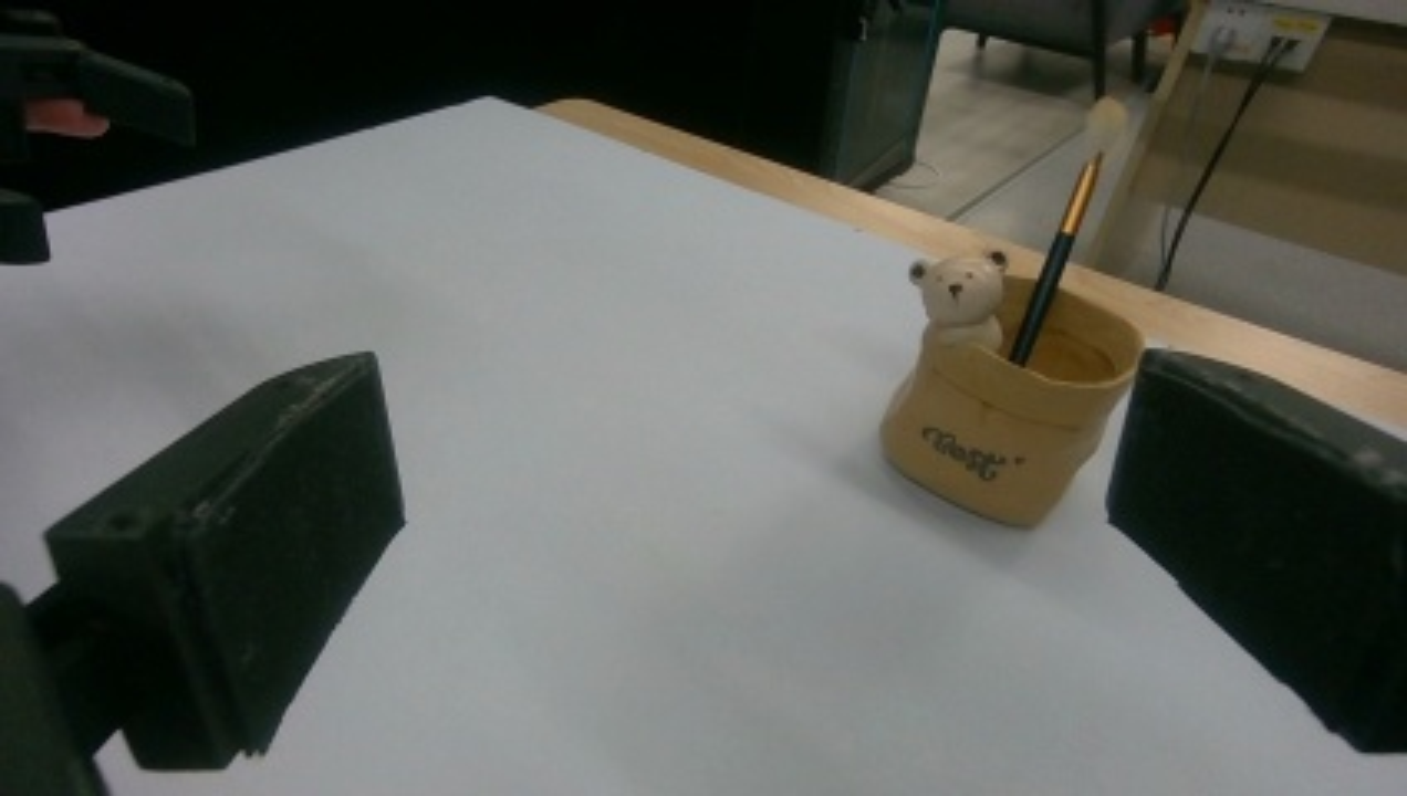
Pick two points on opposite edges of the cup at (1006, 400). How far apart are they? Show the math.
Real span ≈ 9.8 cm
Edge pixels: (955, 503), (1062, 289)
Apparent span = √((1062 − 955)² + (503 − 289)²) = 239 px
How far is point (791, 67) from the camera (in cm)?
153.4
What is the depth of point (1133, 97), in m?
3.11
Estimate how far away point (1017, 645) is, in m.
0.25
